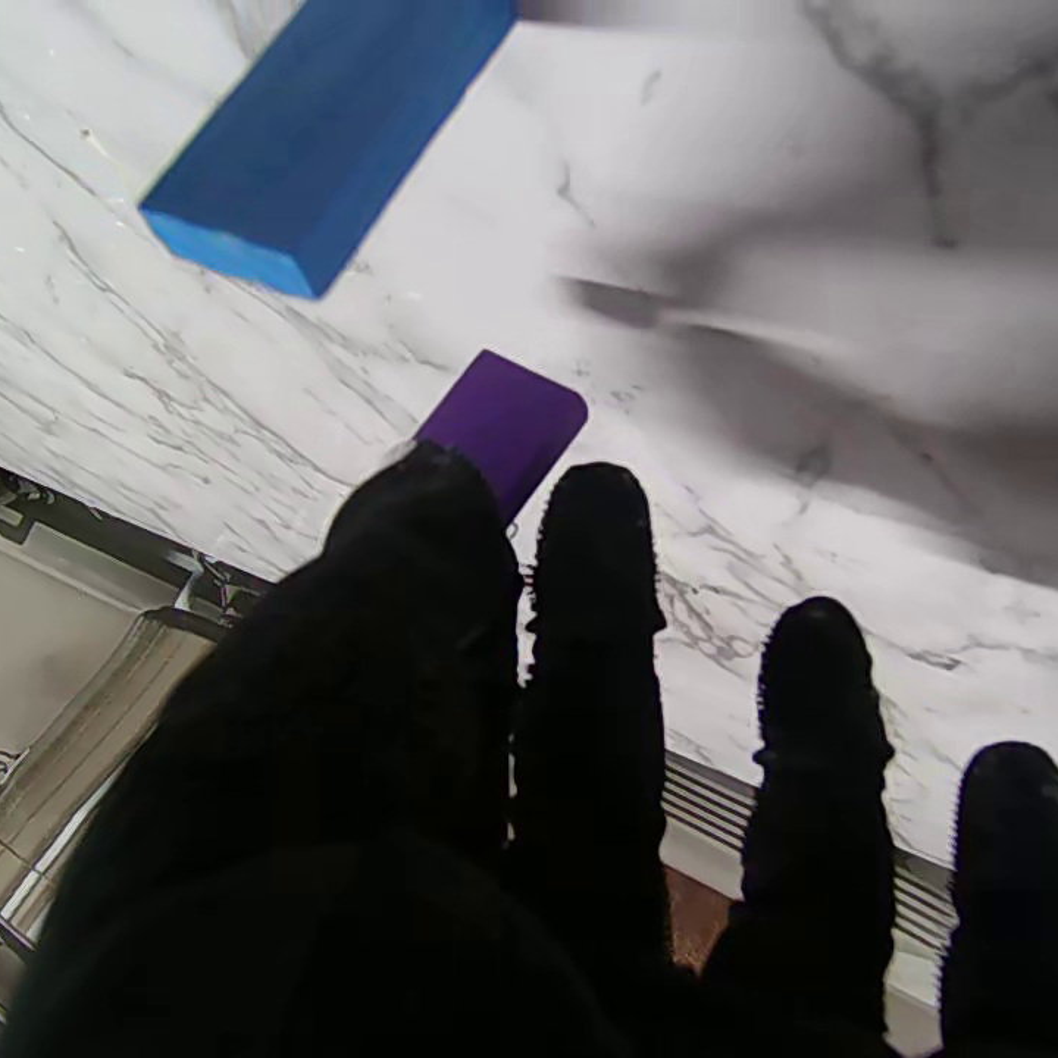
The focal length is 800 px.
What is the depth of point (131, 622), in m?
0.680
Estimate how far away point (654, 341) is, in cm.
13.3
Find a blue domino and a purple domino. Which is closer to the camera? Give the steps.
Blue domino: at (321, 132), depth ≈ 8.0 cm
Purple domino: at (501, 426), depth ≈ 11.9 cm
Compare the depths: 8.0 < 11.9
Answer: blue domino
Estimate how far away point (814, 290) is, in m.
0.108
